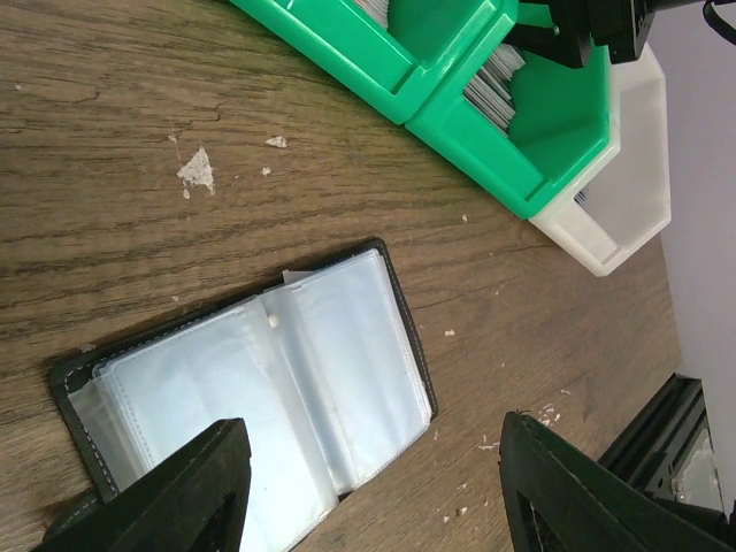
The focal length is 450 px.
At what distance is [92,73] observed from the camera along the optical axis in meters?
0.16

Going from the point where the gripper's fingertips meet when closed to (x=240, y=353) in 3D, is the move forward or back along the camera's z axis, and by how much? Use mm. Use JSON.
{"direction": "forward", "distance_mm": 76}

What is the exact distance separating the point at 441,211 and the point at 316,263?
0.340ft

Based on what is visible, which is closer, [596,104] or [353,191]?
[353,191]

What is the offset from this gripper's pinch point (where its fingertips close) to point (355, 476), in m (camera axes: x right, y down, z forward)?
(-0.008, 0.053, 0.105)

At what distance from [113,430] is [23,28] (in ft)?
0.44

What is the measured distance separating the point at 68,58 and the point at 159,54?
1.26 inches

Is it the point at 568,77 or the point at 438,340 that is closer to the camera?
the point at 438,340

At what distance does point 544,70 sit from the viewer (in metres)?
0.31

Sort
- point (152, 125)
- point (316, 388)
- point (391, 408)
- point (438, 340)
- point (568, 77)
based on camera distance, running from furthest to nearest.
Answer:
point (568, 77), point (438, 340), point (391, 408), point (316, 388), point (152, 125)

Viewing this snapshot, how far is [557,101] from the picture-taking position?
0.30m

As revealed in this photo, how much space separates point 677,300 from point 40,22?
0.74 meters

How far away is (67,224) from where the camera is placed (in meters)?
0.15

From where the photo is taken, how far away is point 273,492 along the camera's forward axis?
17.2 cm

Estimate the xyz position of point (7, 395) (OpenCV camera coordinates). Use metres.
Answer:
(-0.108, 0.034, 0.132)

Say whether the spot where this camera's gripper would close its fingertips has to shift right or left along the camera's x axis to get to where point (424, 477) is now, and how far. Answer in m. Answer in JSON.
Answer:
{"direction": "right", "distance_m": 0.028}

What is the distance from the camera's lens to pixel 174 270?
16.9cm

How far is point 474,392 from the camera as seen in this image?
0.28 metres

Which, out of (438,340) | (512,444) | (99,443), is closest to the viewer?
(512,444)

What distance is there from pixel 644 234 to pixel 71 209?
0.35 meters

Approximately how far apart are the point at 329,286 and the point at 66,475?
114mm

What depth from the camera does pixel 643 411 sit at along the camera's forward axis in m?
0.49

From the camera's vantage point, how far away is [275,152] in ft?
0.67

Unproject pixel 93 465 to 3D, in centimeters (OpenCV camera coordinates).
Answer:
(-8.8, 5.8, 14.0)

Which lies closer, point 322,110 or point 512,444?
point 512,444

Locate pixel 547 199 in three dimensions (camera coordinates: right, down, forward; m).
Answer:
(0.113, -0.052, 0.291)

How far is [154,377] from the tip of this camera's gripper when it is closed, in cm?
9.1
